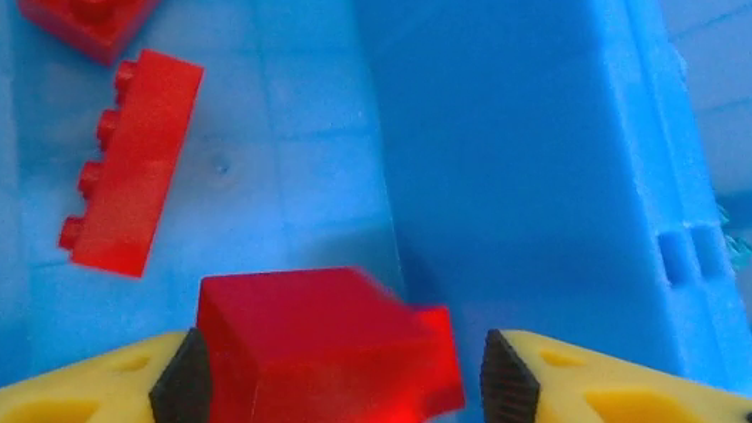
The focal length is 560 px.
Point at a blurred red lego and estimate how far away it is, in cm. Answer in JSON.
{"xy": [321, 372], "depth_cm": 9.0}
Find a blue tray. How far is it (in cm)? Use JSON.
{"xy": [493, 95], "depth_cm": 15.7}
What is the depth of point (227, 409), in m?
0.091
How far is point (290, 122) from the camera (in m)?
0.209
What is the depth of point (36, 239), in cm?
16.9
